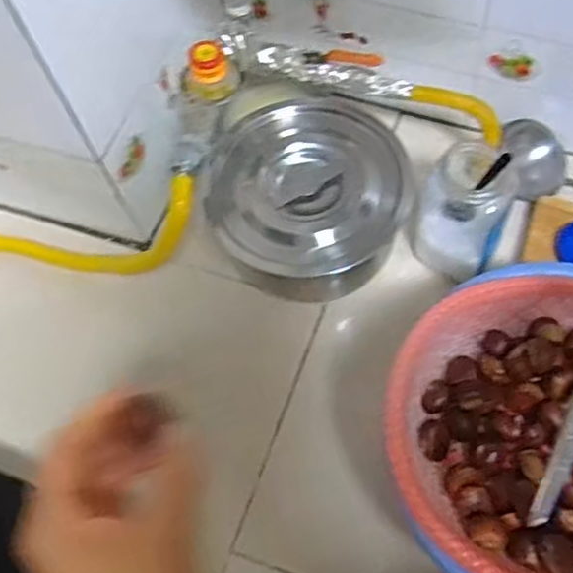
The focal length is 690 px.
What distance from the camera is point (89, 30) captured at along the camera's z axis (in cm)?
61.4

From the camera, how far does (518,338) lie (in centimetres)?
57.6

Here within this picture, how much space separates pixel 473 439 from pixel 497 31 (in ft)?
1.30

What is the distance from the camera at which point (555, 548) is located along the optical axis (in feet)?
1.62

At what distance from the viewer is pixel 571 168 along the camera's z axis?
2.526 feet

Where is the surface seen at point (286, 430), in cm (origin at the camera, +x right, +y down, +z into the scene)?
(0.5, 13.5, 67.1)

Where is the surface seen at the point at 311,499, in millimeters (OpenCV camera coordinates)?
(27, 191, 644)

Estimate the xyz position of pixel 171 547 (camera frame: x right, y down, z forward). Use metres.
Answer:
(-0.051, 0.120, 0.339)

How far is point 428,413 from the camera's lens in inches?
22.73

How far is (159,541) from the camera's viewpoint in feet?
1.10

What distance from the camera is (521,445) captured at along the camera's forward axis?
0.55 meters

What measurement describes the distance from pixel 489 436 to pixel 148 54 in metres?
0.47

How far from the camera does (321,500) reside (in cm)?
64.3

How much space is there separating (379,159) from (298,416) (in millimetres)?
258

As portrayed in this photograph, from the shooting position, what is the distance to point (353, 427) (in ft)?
2.25
